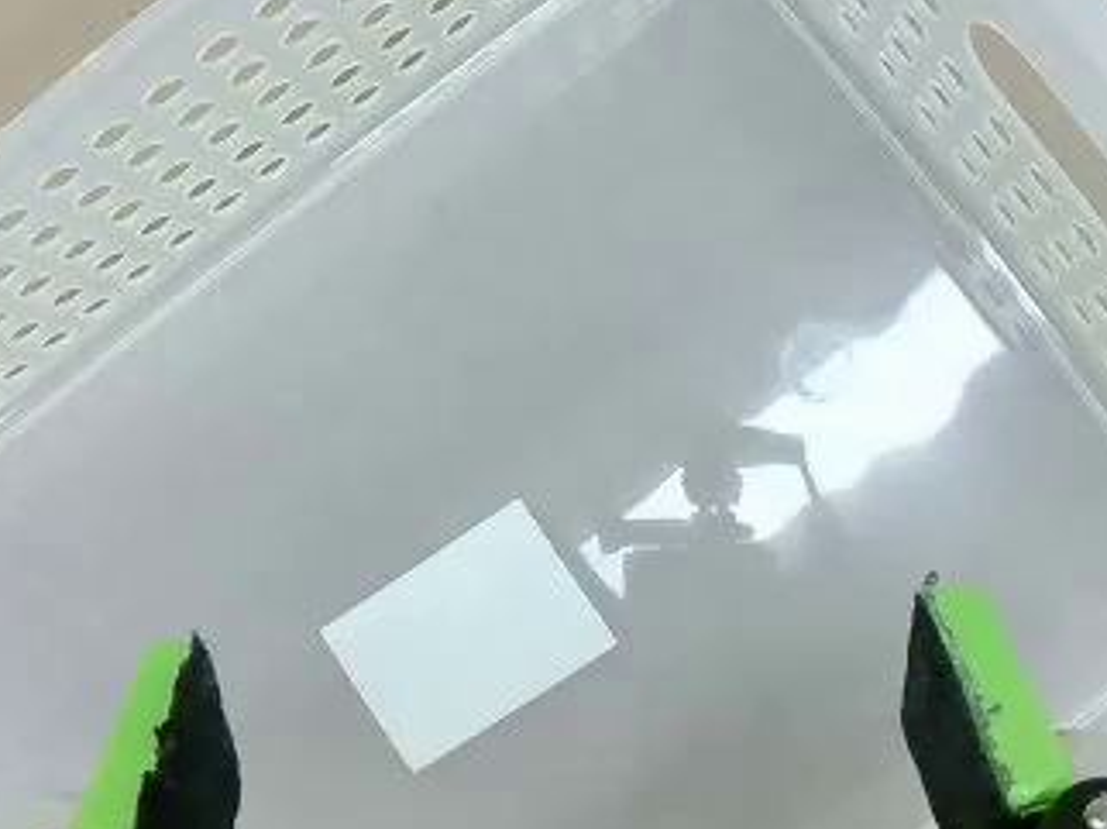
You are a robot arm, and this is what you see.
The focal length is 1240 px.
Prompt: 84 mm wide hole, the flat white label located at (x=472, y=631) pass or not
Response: Yes.

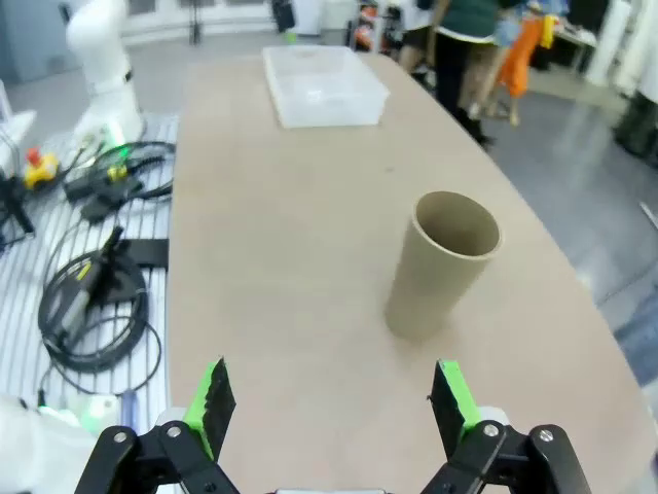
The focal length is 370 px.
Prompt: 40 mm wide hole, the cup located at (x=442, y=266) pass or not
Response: No.

